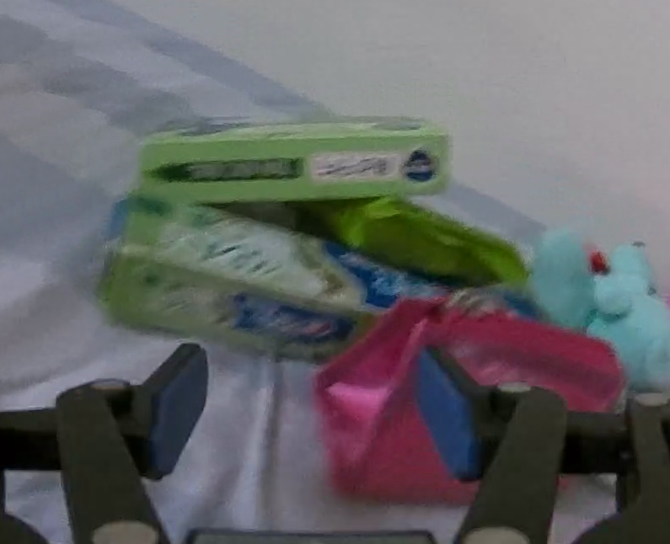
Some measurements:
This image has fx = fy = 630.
Operator: In this picture, how far from the camera is point (388, 519)?
Robot: 21.2 cm
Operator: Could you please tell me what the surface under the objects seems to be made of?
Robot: Fabric, like a bed sheet.
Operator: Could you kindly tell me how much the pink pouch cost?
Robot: Sorry, the photo can't show its price.
Operator: Measure point (268, 6) to the green box located at (292, 164), straight line.
Robot: 25.1 cm
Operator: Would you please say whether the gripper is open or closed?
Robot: The gripper is open, with a wide gap between its fingers.
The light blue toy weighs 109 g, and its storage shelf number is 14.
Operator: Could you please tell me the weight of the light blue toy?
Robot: It weighs 109 g.
